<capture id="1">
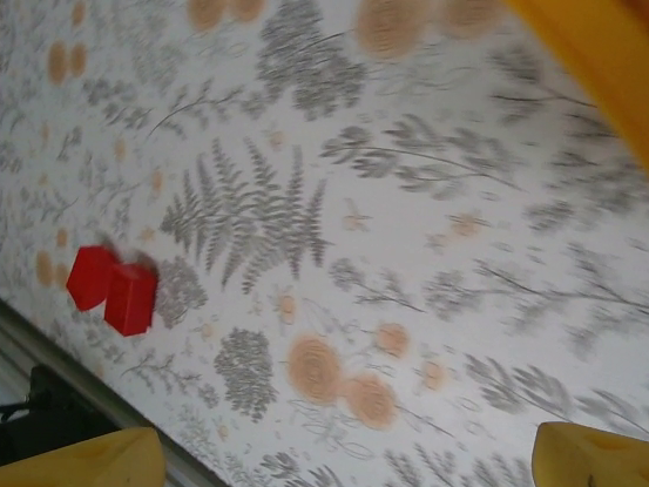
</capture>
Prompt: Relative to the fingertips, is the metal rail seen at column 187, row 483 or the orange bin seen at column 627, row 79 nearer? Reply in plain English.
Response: Of the orange bin seen at column 627, row 79 and the metal rail seen at column 187, row 483, the fingertips are closer to the orange bin.

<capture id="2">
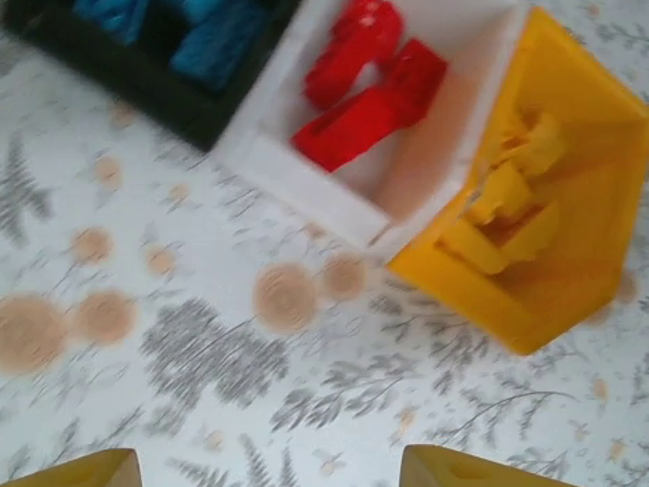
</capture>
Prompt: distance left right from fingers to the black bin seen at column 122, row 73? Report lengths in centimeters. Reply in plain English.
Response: The left/right gap between the gripper fingers and the black bin seen at column 122, row 73 measures 7.3 cm to the left.

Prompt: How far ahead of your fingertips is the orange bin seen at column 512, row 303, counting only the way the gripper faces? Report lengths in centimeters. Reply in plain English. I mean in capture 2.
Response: The along-axis distance from the fingertips to the orange bin seen at column 512, row 303 works out to 22.3 cm.

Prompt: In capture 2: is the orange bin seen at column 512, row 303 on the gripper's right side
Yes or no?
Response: Yes.

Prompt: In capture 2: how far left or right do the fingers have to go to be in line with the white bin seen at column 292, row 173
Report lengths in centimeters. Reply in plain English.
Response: Taken left-right from the claw, the white bin seen at column 292, row 173 is located 1.4 cm to the right.

